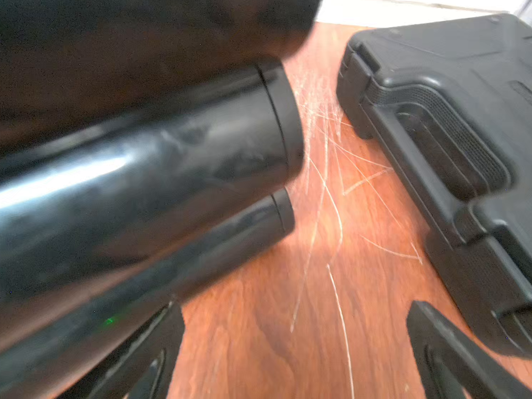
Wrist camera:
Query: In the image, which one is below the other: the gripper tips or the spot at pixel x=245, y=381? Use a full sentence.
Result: In the image, the spot at pixel x=245, y=381 is below the gripper tips.
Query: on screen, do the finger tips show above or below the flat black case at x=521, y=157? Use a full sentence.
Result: In the photo, the finger tips are below the flat black case at x=521, y=157.
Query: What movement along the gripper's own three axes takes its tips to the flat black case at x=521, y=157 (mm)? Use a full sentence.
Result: To touch the flat black case at x=521, y=157, the robot must shift its gripper 136 mm right, 35 mm up and 76 mm forward.
